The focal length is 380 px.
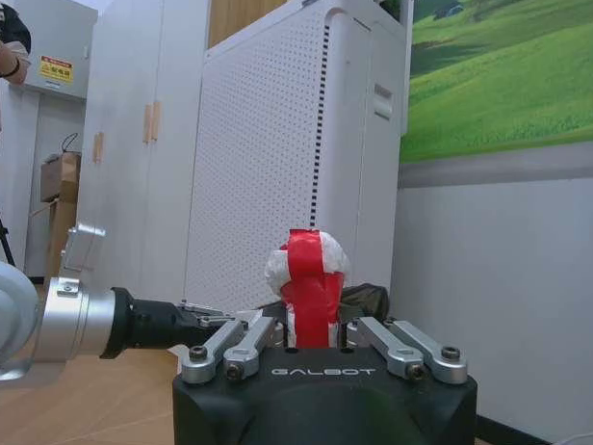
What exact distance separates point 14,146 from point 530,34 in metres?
3.183

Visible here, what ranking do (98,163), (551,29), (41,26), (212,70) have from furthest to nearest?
(41,26) → (98,163) → (212,70) → (551,29)

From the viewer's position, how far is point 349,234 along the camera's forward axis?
0.832 m

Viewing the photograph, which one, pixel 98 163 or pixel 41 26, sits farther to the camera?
pixel 41 26

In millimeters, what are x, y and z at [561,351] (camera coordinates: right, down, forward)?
(627, 305, 886)

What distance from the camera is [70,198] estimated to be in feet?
8.139

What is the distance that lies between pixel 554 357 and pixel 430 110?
0.762 meters

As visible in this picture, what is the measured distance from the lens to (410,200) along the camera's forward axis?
121.6 cm

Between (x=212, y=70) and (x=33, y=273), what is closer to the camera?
(x=212, y=70)

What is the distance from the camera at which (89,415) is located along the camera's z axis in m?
0.961

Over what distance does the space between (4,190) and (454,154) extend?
3.011m

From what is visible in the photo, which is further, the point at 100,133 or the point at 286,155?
the point at 100,133

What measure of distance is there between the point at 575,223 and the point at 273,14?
88.6 centimetres

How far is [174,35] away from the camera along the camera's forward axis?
1.447 m

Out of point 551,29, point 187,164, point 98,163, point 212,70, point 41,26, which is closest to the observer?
point 551,29

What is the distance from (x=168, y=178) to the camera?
1.389 meters

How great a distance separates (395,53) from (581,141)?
19.22 inches

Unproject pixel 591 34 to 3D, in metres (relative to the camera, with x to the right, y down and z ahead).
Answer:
(0.694, -0.443, 0.897)

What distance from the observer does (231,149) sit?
102.4 centimetres

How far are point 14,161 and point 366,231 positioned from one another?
2924 mm

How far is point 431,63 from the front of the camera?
3.932 feet

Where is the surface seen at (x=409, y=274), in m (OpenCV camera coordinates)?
(0.359, 0.164, 1.199)

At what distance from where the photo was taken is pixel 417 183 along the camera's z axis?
1.203 meters
